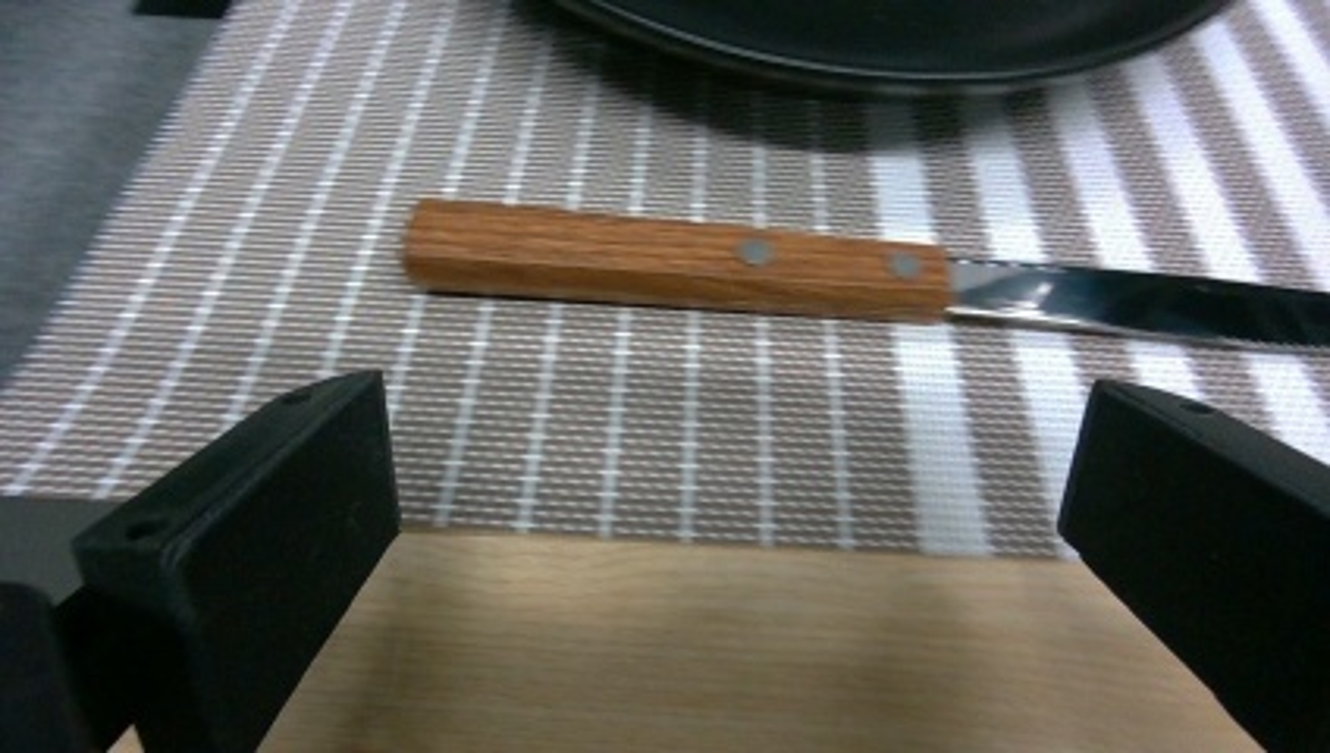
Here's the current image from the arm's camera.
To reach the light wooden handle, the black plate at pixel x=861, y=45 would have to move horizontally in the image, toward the left.
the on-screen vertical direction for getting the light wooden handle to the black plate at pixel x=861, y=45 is up
